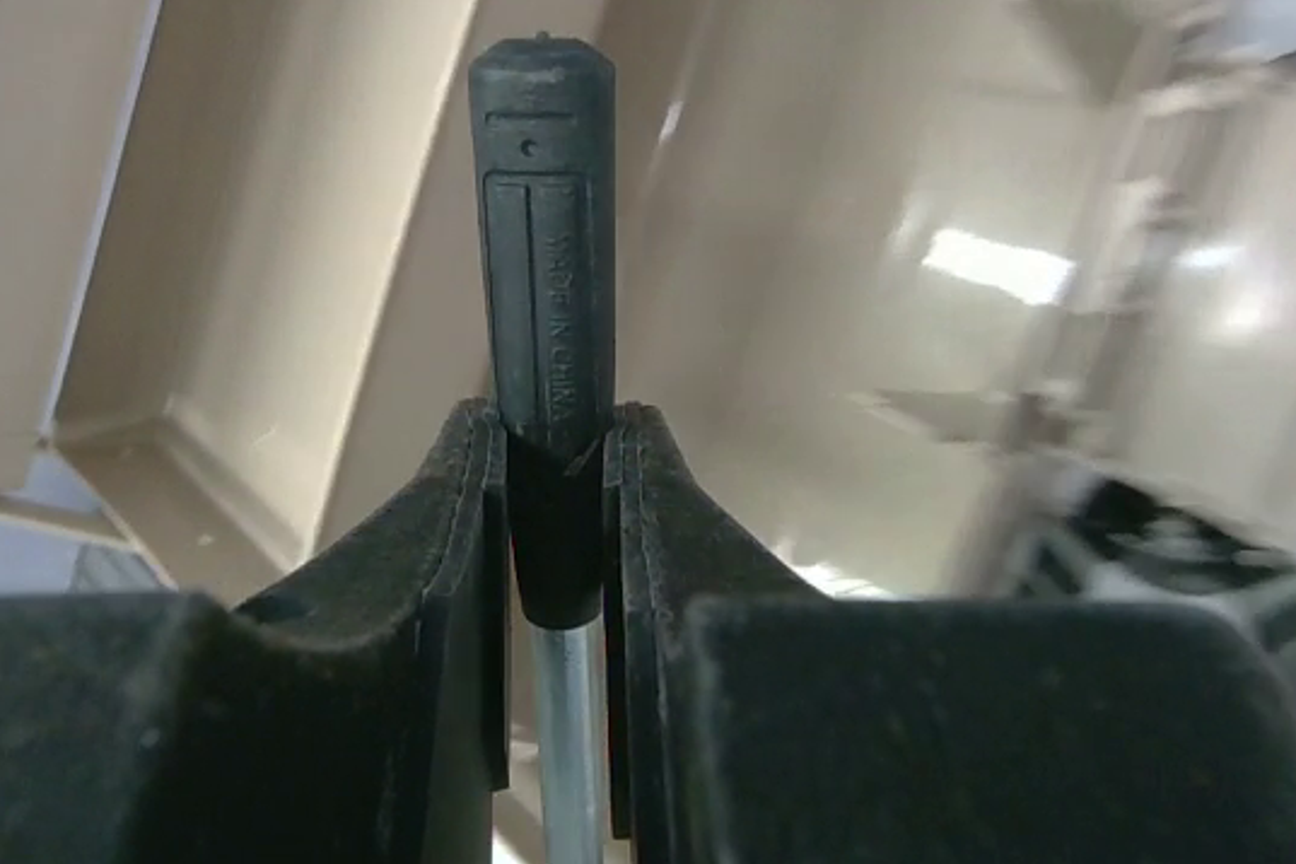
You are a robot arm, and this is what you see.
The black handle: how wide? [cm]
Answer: about 1.5 cm
